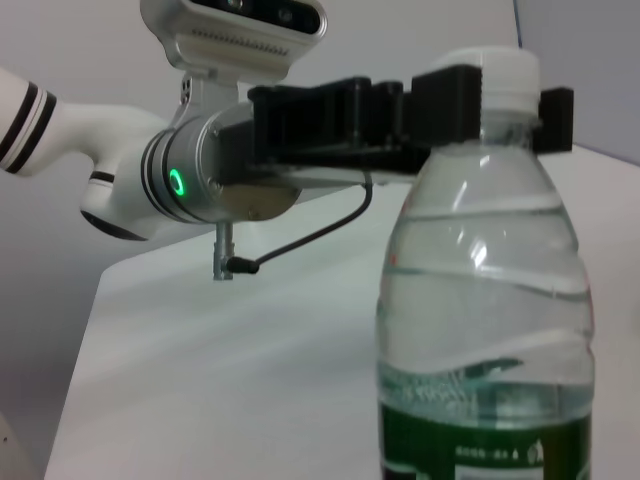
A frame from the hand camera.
the spot at pixel (496,25)/the spot at pixel (155,342) farther from lens:
the spot at pixel (496,25)
foreground pick, the spot at pixel (361,365) vs the spot at pixel (601,416):
the spot at pixel (601,416)
depth of the spot at pixel (594,247):
518 millimetres
depth of the spot at pixel (85,87):
721 millimetres
3D distance between the spot at pixel (361,365) and the spot at pixel (594,247):
230 millimetres
camera range to the spot at pixel (83,184):
760 millimetres
spatial distance the spot at pixel (83,184) to the spot at pixel (496,25):
564 millimetres
